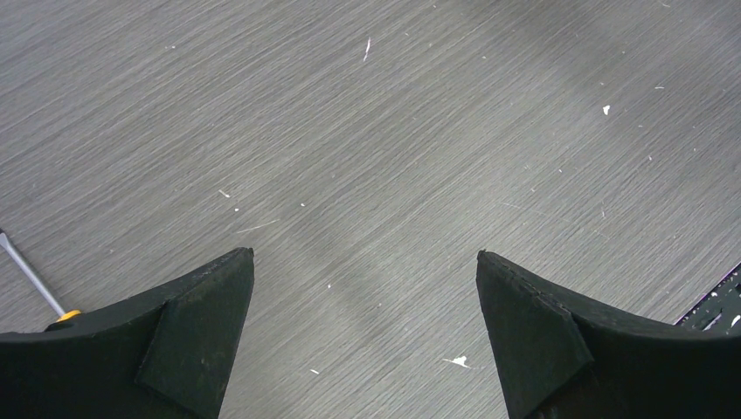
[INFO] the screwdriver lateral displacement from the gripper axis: 25.1 centimetres left
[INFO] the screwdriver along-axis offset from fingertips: 5.6 centimetres
